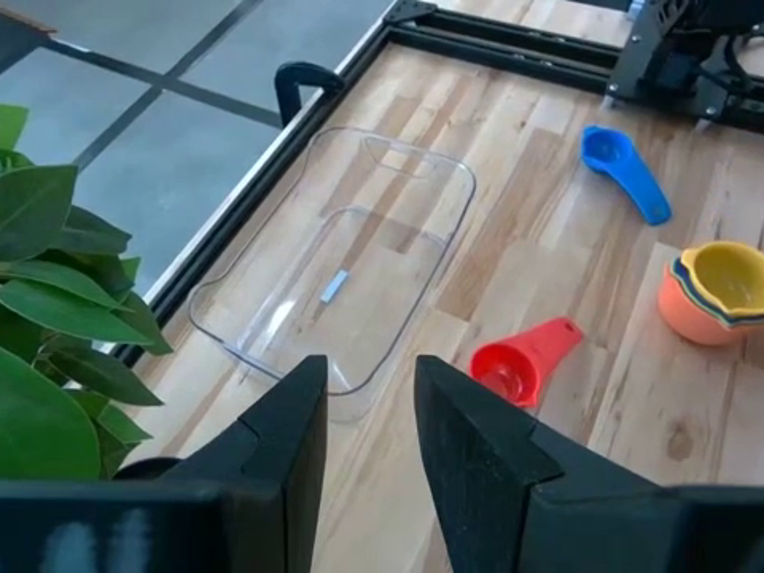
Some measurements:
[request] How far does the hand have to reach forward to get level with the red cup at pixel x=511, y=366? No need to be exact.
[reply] 319mm
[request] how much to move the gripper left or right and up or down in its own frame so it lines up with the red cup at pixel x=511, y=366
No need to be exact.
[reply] 154mm right, 168mm down
